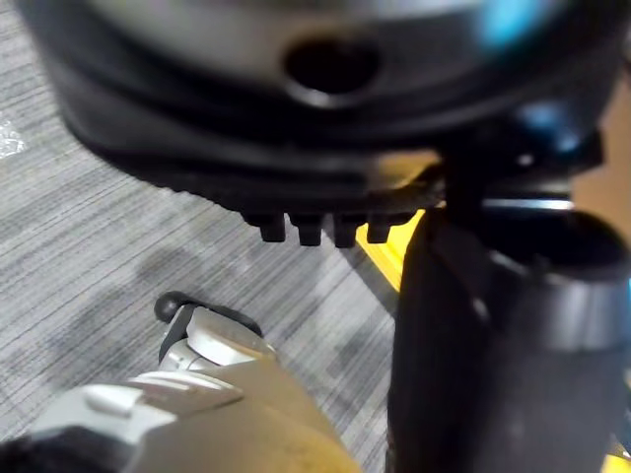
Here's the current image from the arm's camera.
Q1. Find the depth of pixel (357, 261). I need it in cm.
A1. 72.0 centimeters

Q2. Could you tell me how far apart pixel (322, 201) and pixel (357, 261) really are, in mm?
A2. 661 millimeters

